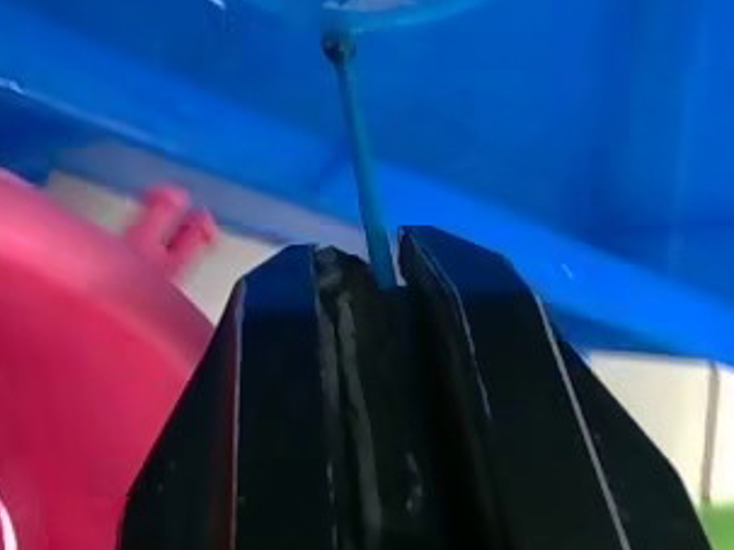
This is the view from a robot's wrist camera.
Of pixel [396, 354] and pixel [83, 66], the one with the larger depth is pixel [83, 66].
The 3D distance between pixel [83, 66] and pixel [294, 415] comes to six centimetres.
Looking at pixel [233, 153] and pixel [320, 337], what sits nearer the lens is pixel [320, 337].
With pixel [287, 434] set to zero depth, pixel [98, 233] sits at four centimetres.
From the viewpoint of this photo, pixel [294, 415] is six centimetres away.
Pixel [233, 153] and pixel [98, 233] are two centimetres apart.
